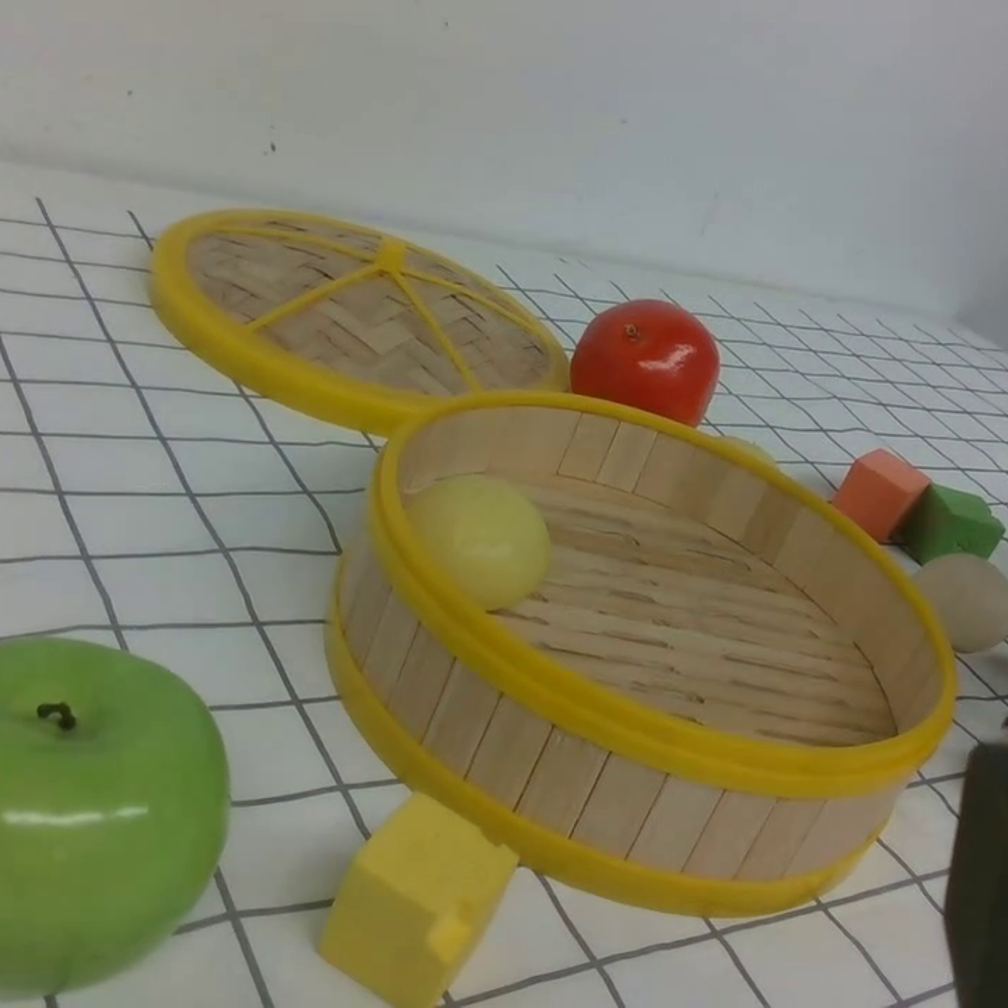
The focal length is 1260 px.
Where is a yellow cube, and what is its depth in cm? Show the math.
Position in the image: (423, 884)
Endpoints: (353, 864), (475, 943)
Span in pixels = sqrt((475 - 353)^2 + (943 - 864)^2) = 145 px
True span: about 3.8 cm
Depth = focal length * true span / span in pixels = 1260 * 3.8 / 145 = 33.0 cm
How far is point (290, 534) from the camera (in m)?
0.485
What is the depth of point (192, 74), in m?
0.696
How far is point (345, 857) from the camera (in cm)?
36.1
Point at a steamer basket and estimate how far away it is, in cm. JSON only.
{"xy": [672, 723], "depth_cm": 35.9}
